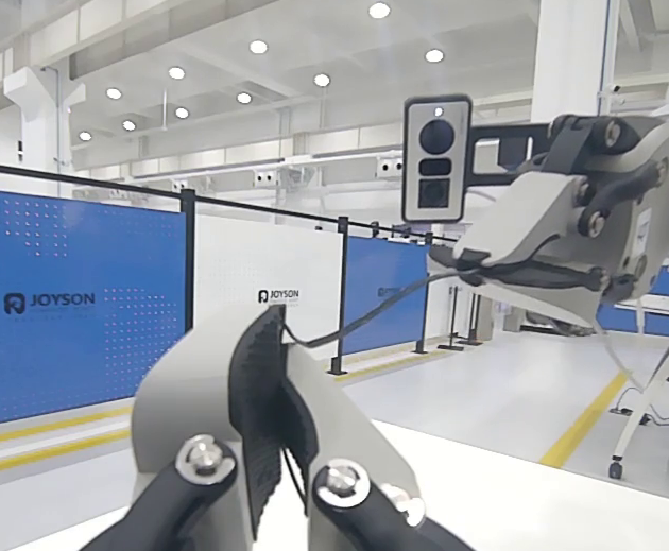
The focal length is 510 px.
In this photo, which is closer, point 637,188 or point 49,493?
point 637,188

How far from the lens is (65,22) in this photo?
485.4cm

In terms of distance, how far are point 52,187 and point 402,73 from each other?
4084 mm

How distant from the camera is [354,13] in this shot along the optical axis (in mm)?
4790

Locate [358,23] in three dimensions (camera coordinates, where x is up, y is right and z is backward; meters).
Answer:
(2.246, 0.197, -4.901)

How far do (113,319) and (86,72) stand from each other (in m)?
4.401

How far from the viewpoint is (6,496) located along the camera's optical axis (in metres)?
1.467

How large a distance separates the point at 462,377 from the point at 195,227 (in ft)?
6.880

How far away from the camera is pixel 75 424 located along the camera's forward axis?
209.9 cm

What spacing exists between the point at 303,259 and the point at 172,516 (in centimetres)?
312.5

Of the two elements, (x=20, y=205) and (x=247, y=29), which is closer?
(x=20, y=205)

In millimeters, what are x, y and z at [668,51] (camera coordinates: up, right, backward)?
(1778, 2644, -4467)

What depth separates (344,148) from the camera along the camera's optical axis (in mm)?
5597

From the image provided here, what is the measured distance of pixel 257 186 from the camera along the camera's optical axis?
561.2 cm

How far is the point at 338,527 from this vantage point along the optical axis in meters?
0.079

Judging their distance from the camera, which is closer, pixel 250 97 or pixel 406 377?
pixel 406 377

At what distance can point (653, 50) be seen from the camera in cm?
450.4
